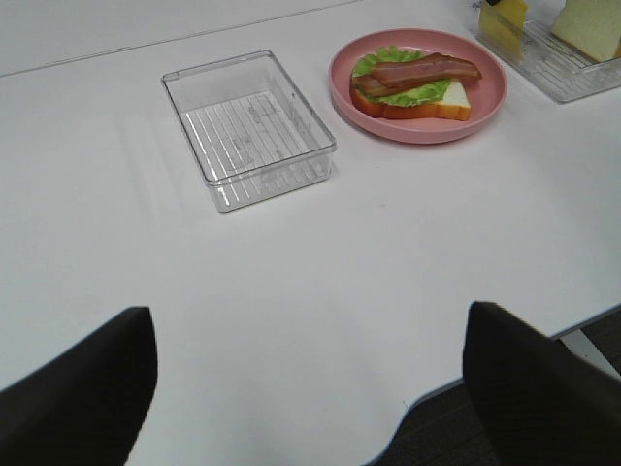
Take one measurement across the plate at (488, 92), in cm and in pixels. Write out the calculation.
Actual size ≈ 20.4 cm
Opposite edges: (330, 85), (506, 85)
Size in pixels = 506 - 330 = 176 px
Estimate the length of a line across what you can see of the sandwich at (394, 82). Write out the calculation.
Actual size ≈ 13.3 cm
Opposite edges: (351, 77), (465, 91)
Size in pixels = √((465 - 351)² + (91 - 77)²) = 115 px
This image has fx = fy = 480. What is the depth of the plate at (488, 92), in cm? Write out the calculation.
Depth = focal length × actual size / size in pixels = 480 × 20.4 / 176 = 55.6 cm
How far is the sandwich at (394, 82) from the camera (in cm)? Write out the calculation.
Depth = focal length × actual size / size in pixels = 480 × 13.3 / 115 = 55.5 cm
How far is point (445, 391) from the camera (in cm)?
36.0
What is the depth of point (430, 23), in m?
0.711
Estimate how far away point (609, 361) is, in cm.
111.9
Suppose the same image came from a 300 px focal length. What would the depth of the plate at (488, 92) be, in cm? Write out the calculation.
Depth = focal length × actual size / size in pixels = 300 × 20.4 / 176 = 34.8 cm
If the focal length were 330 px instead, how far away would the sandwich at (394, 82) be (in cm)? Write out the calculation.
Depth = focal length × actual size / size in pixels = 330 × 13.3 / 115 = 38.2 cm
